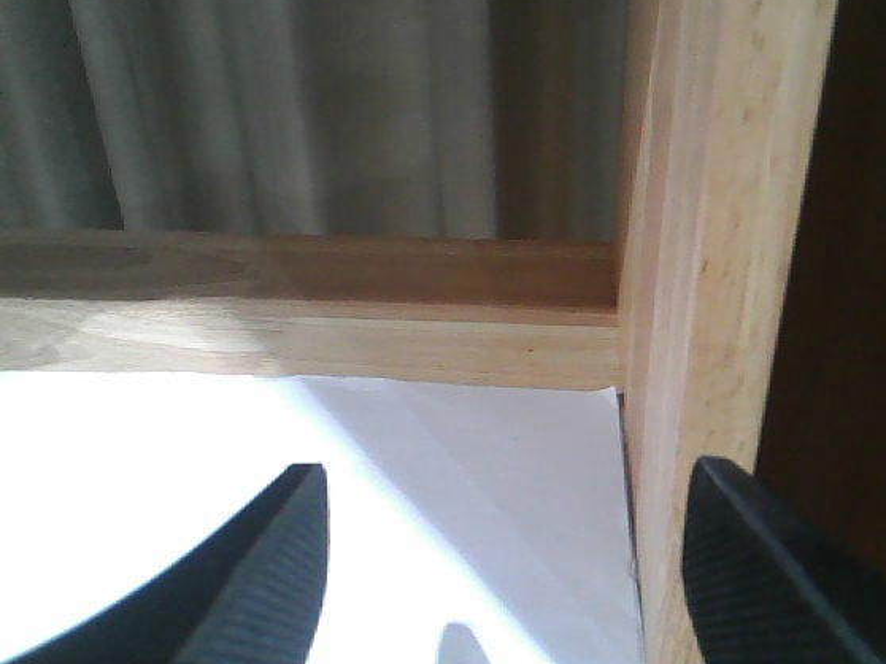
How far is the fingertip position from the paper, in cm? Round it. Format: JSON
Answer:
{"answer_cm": 12}
